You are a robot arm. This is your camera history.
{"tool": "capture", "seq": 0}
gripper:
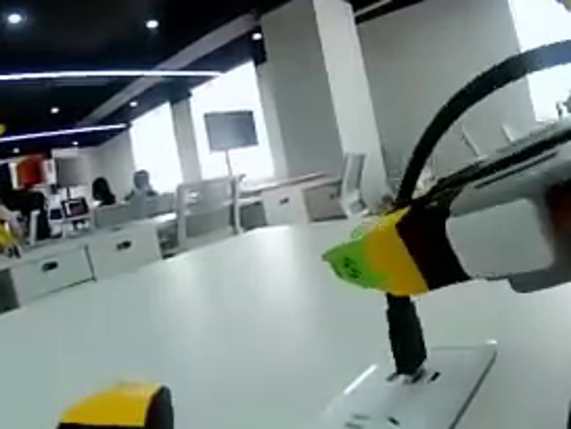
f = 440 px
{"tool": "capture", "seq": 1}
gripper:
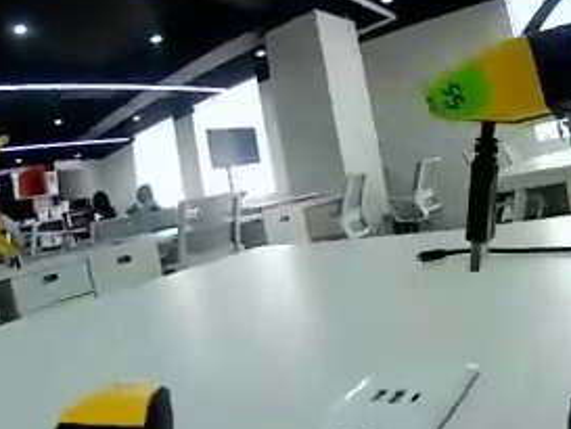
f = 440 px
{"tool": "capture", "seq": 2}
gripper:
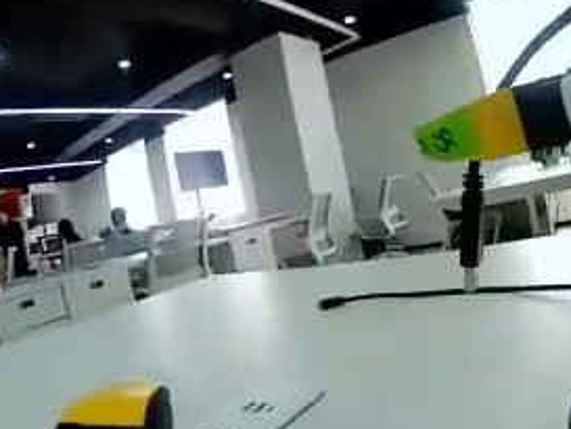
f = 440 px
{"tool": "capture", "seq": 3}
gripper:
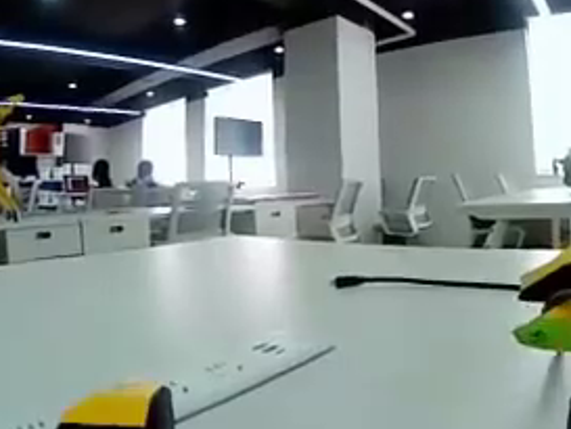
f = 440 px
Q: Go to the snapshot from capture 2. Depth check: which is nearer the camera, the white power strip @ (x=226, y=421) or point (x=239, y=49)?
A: the white power strip @ (x=226, y=421)
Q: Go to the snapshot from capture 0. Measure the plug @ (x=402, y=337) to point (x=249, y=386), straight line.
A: 10 cm
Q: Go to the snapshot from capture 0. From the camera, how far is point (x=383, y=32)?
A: 512 cm
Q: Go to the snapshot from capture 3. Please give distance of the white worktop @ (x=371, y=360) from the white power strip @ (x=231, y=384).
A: 9 cm
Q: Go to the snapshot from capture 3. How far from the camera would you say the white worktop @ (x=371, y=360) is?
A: 28 cm
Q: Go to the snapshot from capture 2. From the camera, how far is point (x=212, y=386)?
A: 35 cm
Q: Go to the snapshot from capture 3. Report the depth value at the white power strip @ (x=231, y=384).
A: 26 cm
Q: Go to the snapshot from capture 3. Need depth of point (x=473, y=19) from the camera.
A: 436 cm
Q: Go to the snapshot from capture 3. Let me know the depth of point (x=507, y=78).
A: 431 cm
